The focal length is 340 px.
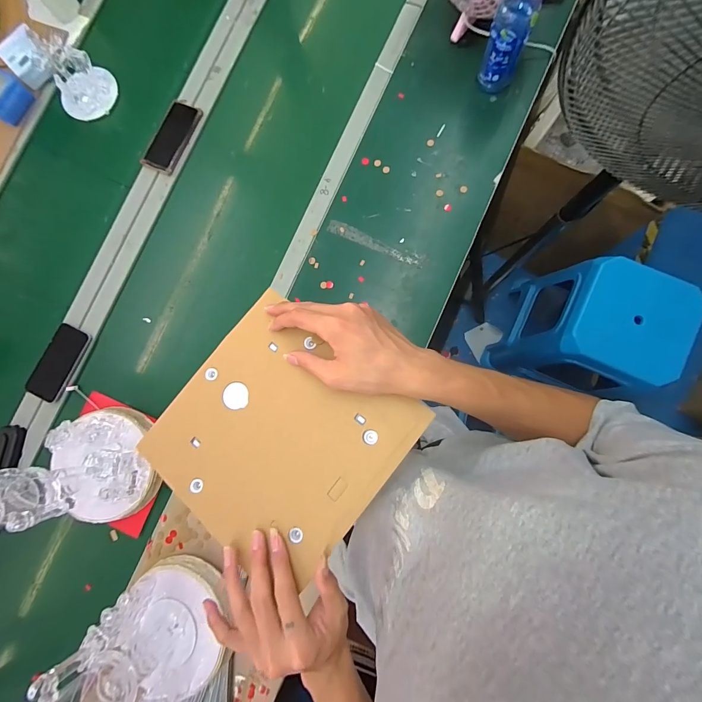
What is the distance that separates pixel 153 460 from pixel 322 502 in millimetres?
178

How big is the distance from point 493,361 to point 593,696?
1271 millimetres

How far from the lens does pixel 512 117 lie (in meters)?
0.70

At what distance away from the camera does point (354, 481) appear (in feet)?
1.00

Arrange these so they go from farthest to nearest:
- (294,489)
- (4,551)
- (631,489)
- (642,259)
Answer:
(642,259), (4,551), (294,489), (631,489)

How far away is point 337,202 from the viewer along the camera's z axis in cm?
71.3

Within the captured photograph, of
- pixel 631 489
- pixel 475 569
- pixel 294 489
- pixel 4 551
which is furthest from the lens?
pixel 4 551

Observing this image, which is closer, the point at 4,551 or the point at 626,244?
the point at 4,551

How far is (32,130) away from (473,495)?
44.79 inches

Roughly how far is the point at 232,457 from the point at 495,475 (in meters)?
0.25

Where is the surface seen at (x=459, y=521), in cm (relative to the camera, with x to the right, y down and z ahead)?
(7.6, 12.0, 24.0)

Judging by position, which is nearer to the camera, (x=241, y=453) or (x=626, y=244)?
(x=241, y=453)

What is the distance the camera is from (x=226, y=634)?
0.29 meters

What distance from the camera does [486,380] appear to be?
0.32 metres

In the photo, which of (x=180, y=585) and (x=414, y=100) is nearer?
(x=180, y=585)

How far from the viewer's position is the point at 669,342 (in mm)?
887

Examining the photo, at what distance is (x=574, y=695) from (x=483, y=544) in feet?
0.26

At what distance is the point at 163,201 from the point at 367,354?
699 millimetres

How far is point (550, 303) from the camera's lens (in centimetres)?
131.6

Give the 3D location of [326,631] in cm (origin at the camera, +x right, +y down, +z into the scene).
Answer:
(-2.0, 23.5, 28.8)

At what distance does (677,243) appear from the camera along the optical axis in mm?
1467

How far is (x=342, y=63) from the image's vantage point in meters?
0.78

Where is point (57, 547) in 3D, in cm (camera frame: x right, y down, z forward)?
(-68.8, 46.0, 80.1)
